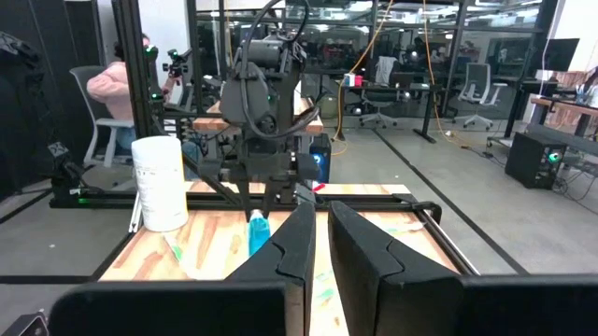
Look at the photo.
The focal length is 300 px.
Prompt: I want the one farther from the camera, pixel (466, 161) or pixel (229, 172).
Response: The more distant is pixel (466, 161).

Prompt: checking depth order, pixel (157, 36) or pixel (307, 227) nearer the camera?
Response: Going with pixel (307, 227).

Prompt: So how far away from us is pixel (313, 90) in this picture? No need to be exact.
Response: Estimated at 15 ft.

